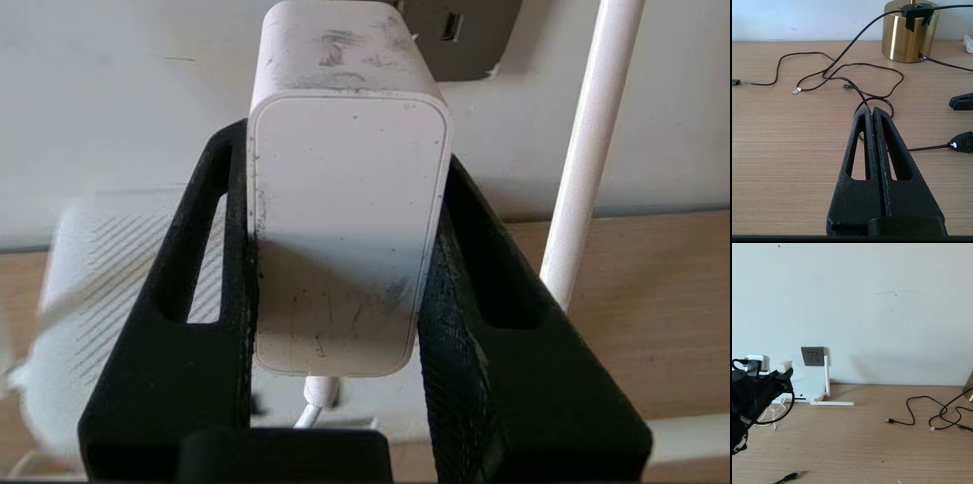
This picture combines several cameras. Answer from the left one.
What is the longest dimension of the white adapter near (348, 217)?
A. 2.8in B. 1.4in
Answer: A
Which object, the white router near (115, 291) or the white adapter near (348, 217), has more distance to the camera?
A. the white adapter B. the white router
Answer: B
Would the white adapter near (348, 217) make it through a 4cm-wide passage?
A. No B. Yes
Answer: B
